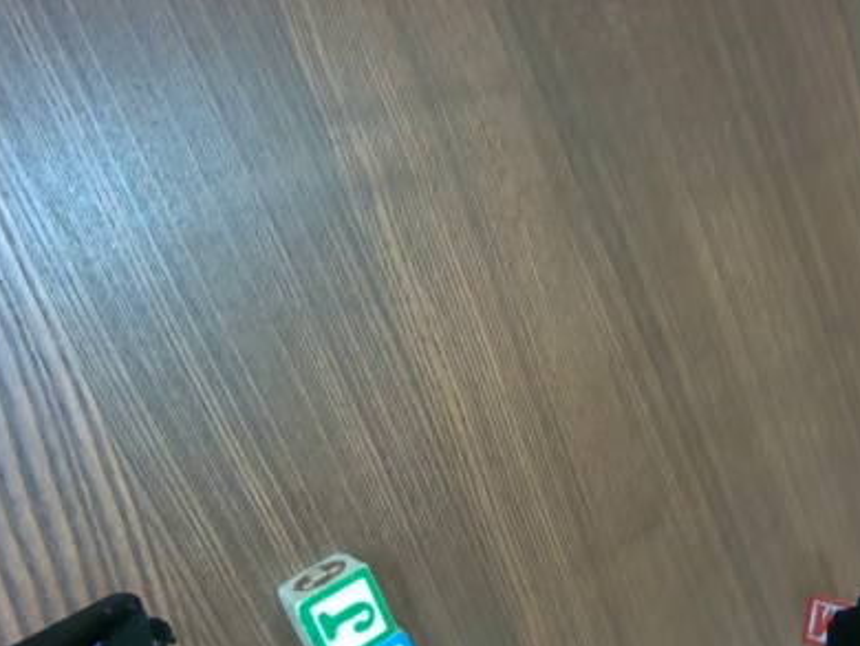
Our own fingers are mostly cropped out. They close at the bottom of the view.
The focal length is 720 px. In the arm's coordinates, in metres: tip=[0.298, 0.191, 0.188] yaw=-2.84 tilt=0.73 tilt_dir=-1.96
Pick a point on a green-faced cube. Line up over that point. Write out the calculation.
Green-faced cube: at (334, 600)
Where the gripper would land: (234, 502)
Error right in the image ≈ 0.030 m
Error up in the image ≈ -0.034 m
Image right, in the arm's axes = (cos(yaw), sin(yaw)) = (cos(-2.84), sin(-2.84)) = (-0.955, -0.297)
Image up, in the arm's axes = (-sin(yaw), cos(yaw)) = (0.297, -0.955)
Move = error right × image right + error up × image up = 0.030 × (-0.955, -0.297) + (-0.034) × (0.297, -0.955) = (-0.039, 0.024) m
Target = tip + move = (0.298, 0.191) + (-0.039, 0.024) = (0.259, 0.215) m
Length of the move = √((-0.039)² + 0.024²) = 0.046 m
Already lined up (within 0.02 m)? 0.046 ≥ 0.02, so no
